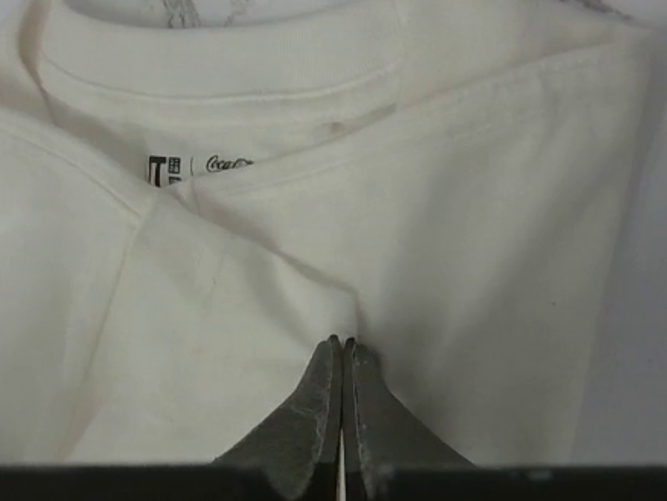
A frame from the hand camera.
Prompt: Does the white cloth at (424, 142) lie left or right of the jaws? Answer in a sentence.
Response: Relative to my fingers, the white cloth at (424, 142) is on my right.

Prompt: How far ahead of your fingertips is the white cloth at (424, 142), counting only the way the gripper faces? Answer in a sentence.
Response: The approach depth from the fingertips to the white cloth at (424, 142) is about 3.2 centimetres.

